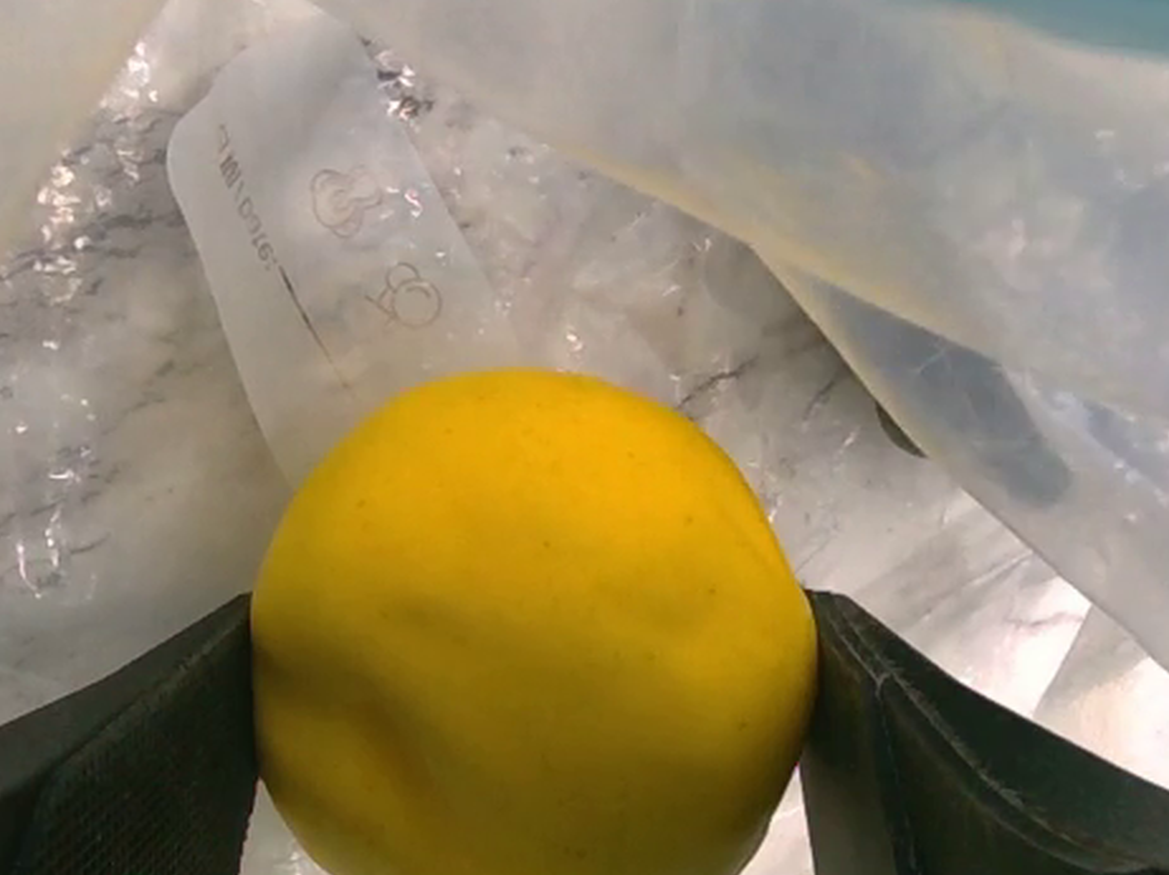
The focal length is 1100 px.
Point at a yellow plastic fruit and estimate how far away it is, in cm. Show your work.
Position in the image: (535, 625)
Edge pixels: (267, 560), (786, 782)
Size in pixels = sqrt((786 - 267)^2 + (782 - 560)^2) = 564 px
True size: about 6.3 cm
Distance = focal length * true size / size in pixels = 1100 * 6.3 / 564 = 12.3 cm
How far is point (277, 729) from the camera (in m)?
0.128
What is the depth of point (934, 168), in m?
0.186
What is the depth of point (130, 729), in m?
0.098
